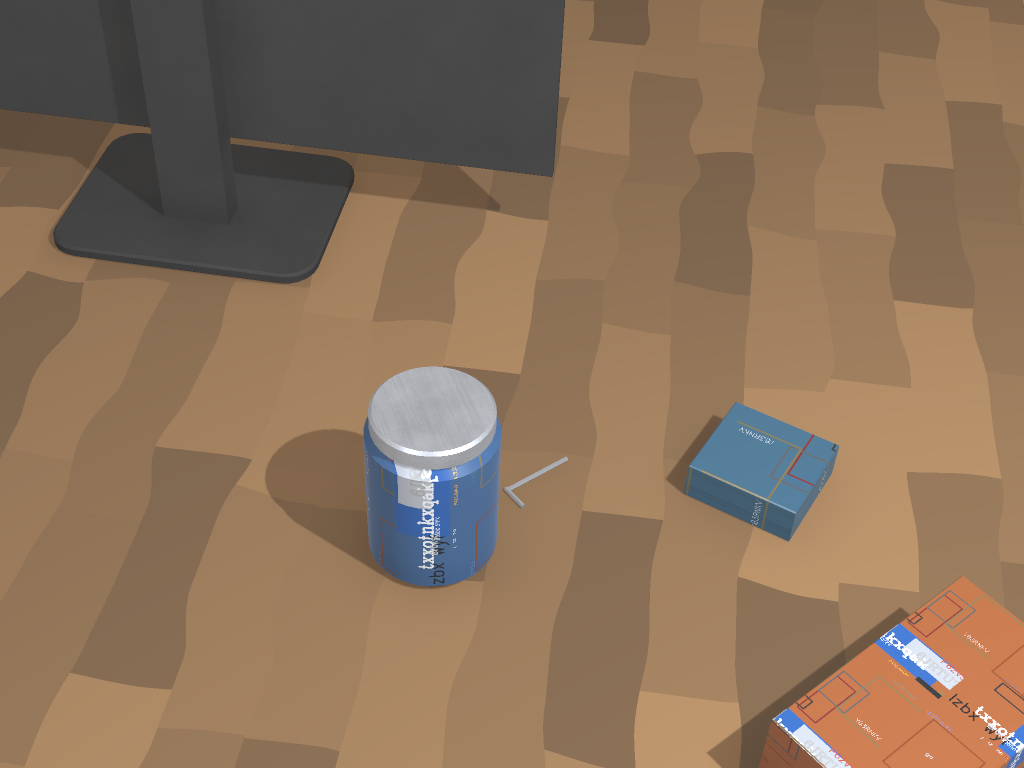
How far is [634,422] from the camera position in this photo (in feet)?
3.474

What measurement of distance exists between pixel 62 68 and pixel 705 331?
547 millimetres

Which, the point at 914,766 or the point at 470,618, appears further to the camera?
the point at 470,618

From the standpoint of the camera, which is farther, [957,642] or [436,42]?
[436,42]

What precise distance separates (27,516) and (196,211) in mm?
324

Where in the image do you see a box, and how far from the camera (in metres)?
(761, 470), 0.987 metres

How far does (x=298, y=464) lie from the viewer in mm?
1016

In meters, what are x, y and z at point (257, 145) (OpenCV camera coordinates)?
(-0.227, -0.212, 1.298)

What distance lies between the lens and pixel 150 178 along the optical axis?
1.239 metres

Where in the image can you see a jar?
(432,475)

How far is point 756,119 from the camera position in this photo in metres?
1.358

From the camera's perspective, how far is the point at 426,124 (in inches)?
44.50

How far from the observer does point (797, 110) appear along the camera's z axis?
54.01 inches

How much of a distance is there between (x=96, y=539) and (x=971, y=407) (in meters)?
0.633

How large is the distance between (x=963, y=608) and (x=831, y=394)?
26.0 cm

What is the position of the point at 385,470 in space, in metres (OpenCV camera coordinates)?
(-0.076, 0.052, 0.874)

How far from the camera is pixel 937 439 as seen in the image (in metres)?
1.057

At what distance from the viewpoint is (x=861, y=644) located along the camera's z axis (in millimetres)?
920

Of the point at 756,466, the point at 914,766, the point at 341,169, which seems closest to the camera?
the point at 914,766
